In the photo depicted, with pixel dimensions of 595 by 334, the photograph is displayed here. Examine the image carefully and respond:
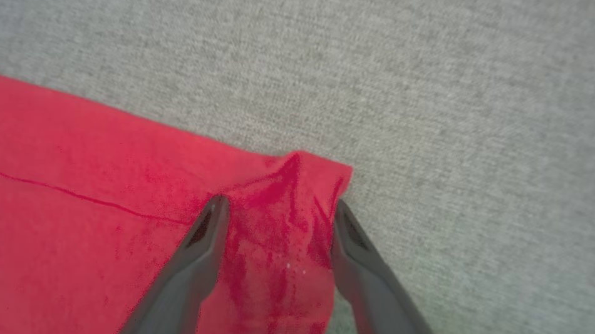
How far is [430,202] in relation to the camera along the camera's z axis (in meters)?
0.098

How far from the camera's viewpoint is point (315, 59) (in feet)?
0.327

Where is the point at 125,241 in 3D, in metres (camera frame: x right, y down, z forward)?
(-0.060, 0.026, 0.102)

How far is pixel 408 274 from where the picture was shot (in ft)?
0.324

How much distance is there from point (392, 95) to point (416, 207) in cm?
3.5

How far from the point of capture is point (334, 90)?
0.325 ft

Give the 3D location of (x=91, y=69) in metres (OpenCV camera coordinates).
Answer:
(-0.072, -0.035, 0.102)

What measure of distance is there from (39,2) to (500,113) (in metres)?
0.161

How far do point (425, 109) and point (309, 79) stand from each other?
3.6 cm

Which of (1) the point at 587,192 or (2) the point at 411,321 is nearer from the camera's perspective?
(2) the point at 411,321

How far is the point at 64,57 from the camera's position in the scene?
0.102 meters

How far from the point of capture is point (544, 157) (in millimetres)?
98

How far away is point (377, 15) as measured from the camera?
9.9cm

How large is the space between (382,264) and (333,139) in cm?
4.0

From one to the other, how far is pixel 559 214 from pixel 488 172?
24 millimetres

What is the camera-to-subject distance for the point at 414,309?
7.0 centimetres

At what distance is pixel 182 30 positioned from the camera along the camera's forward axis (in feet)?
0.331

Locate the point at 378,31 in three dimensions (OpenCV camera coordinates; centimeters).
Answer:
(2.5, -4.2, 9.9)

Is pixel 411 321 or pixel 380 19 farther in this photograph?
pixel 380 19
